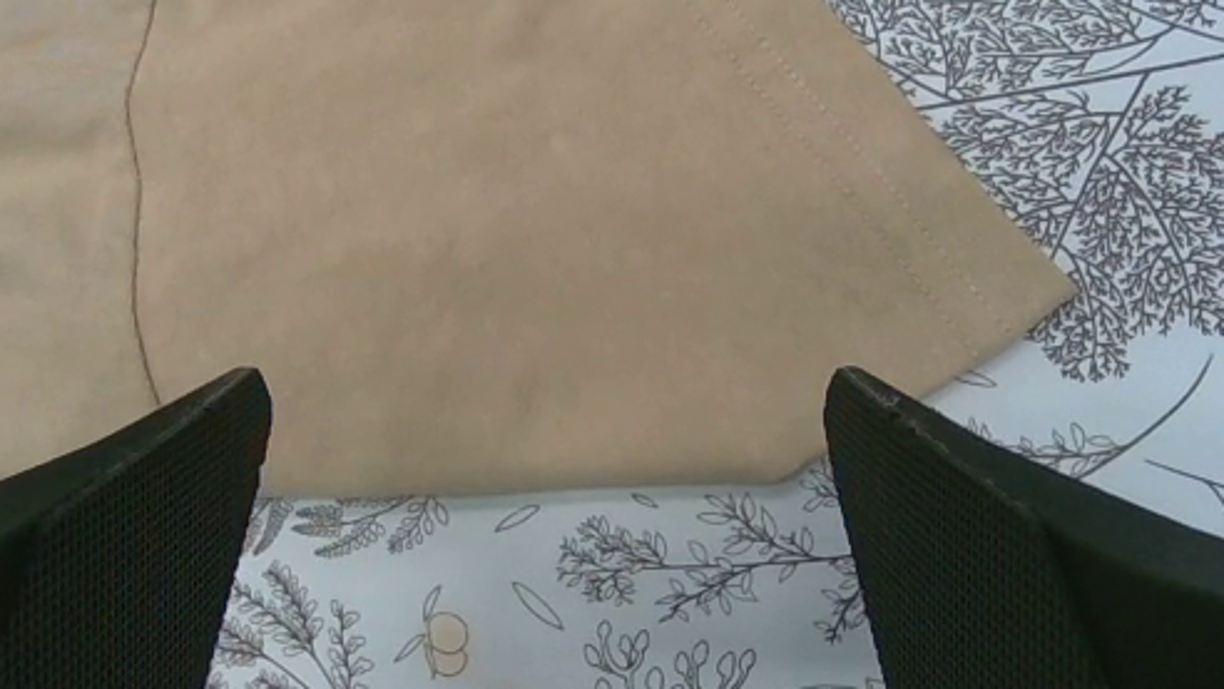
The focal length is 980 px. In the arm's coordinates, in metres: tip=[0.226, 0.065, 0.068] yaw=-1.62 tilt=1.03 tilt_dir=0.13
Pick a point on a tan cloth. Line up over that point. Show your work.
Tan cloth: at (456, 125)
Going straight down, the gripper lands at: (629, 394)
Error right in the image ≈ -0.040 m
Error up in the image ≈ 0.061 m
Image right, in the arm's axes = (cos(yaw), sin(yaw)) = (cos(-1.62), sin(-1.62)) = (-0.049, -0.999)
Image up, in the arm's axes = (-sin(yaw), cos(yaw)) = (0.999, -0.049)
Move = error right * image right + error up * image up = -0.040 * (-0.049, -0.999) + 0.061 * (0.999, -0.049) = (0.063, 0.037) m
Goal = tip + move = (0.226, 0.065) + (0.063, 0.037) = (0.289, 0.102) m
Length of the move = sqrt(0.063^2 + 0.037^2) = 0.073 m
Lined up to begin with (within 0.02 m)? 0.073 >= 0.02, so no
